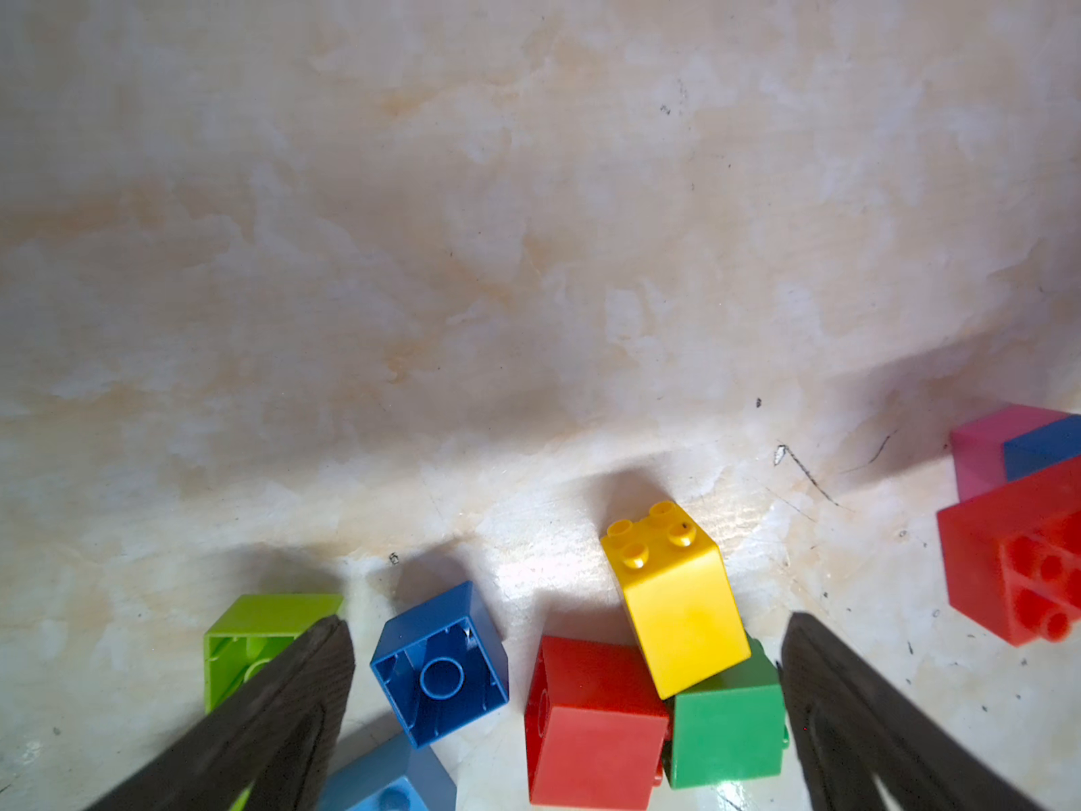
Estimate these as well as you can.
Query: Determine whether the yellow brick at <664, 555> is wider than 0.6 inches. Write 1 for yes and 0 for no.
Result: 1
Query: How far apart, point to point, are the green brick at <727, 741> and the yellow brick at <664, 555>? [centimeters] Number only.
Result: 6.1
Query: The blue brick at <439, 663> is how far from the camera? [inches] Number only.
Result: 5.6
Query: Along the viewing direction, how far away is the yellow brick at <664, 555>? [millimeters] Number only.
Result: 140
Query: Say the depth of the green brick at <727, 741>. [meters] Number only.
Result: 0.145
